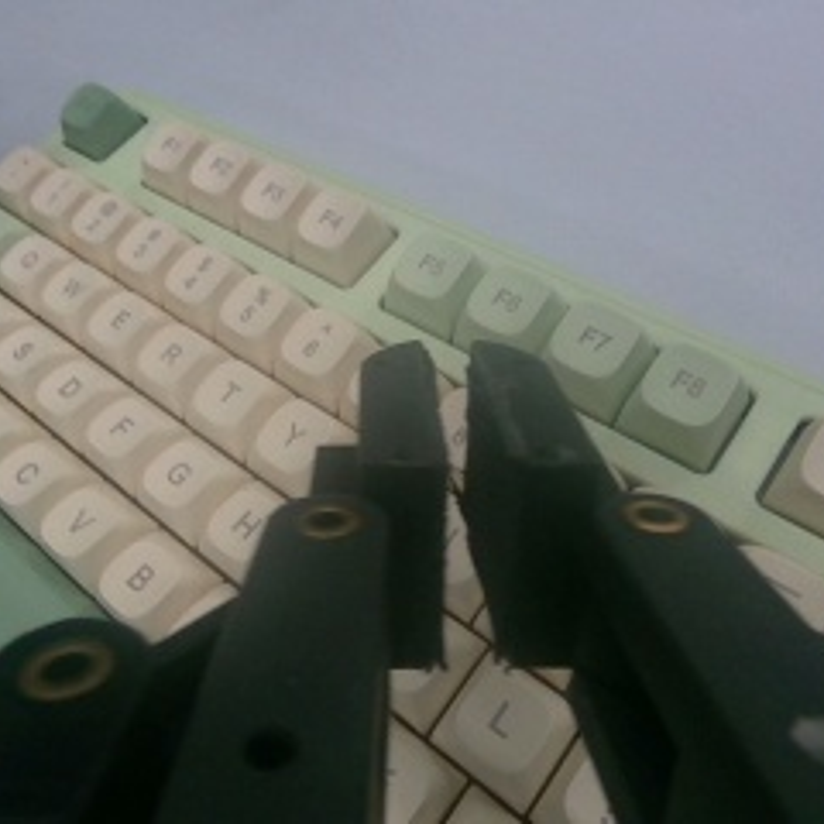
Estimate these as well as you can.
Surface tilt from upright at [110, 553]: 89°
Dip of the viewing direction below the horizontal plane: 56°
